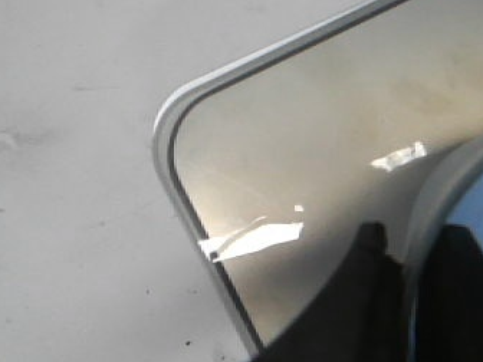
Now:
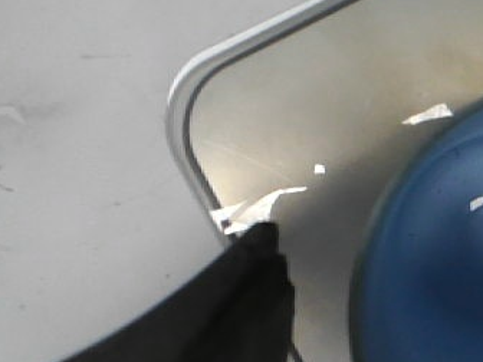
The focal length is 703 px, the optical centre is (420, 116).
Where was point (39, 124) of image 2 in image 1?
[33, 150]
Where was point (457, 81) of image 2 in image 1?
[417, 109]
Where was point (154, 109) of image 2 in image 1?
[140, 137]
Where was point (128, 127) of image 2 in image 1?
[116, 153]
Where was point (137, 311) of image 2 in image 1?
[119, 324]
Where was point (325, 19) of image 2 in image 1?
[299, 54]
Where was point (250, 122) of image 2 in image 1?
[231, 145]
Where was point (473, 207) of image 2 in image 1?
moved
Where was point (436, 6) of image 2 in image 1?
[397, 44]
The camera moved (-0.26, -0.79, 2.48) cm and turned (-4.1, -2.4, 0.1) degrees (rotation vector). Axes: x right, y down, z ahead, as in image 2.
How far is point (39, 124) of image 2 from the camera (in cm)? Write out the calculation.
In image 1: (33, 150)
Lens distortion: small
Without the rotation = (33, 150) rotated by (4.1, 2.4, -0.1) degrees = (71, 100)
Disparity in x = 71 − 39 = 32 px
Pixels from centre = 71 − 420 = -349 px
Depth = (focal length × move right − pixels from centre × move ahead) ÷ disparity = (703 × (-0.26) − (-349) × 2.48) ÷ 32 = (-182.78 − (-865.52)) ÷ 32 = 682.74 ÷ 32 = 21.3 cm
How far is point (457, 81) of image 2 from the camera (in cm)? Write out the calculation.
In image 1: (417, 109)
Lens distortion: small
Without the rotation = (417, 109) rotated by (4.1, 2.4, -0.1) degrees = (446, 59)
Disparity in y = 59 − 81 = -22 px
Pixels from centre = 59 − 116 = -57 px
Depth = (focal length × move down − pixels from centre × move ahead) ÷ disparity = (703 × (-0.79) − (-57) × 2.48) ÷ (-22) = (-555.37 − (-141.36)) ÷ (-22) = -414.01 ÷ (-22) = 18.8 cm
